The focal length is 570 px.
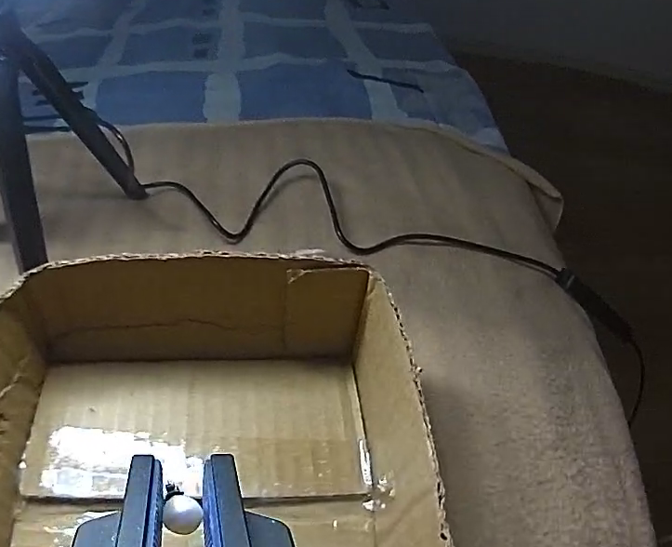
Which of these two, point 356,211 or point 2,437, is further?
point 356,211

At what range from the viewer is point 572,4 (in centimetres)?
144.2

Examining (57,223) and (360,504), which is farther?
(57,223)

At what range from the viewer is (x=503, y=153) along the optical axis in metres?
0.47

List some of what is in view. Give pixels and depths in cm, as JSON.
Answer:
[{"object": "small white pearl-like bead", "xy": [181, 513], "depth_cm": 11.0}, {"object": "blue checked cover", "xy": [266, 32], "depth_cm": 67.3}]

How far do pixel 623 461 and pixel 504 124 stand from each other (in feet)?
3.59

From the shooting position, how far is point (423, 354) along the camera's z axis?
0.986 ft

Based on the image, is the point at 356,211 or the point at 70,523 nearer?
the point at 70,523

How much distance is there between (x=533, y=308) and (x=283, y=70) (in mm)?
374

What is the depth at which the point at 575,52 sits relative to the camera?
5.073 feet

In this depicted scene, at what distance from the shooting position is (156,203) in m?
0.38

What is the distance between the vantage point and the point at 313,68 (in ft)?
1.92

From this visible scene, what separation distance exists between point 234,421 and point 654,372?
0.74 m

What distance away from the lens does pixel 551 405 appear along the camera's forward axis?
0.940ft

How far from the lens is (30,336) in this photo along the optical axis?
23.9cm

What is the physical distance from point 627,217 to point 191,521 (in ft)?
3.71

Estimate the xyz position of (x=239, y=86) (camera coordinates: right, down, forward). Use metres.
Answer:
(-0.088, -0.186, 0.541)

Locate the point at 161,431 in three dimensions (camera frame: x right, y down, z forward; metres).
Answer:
(-0.077, 0.071, 0.241)
